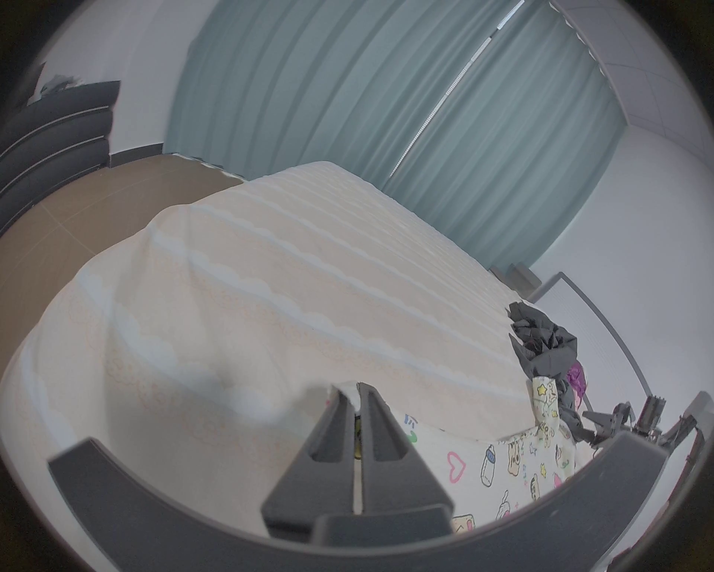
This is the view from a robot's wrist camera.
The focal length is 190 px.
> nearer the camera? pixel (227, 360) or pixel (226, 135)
pixel (227, 360)
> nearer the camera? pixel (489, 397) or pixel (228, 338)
pixel (228, 338)
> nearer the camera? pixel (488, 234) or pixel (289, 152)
pixel (289, 152)
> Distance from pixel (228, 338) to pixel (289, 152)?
My estimate is 132.8 cm.
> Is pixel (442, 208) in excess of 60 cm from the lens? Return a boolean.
true
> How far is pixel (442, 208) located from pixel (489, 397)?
128.3 cm or so.
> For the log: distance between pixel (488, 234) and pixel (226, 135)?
About 205.5 cm, straight-line.
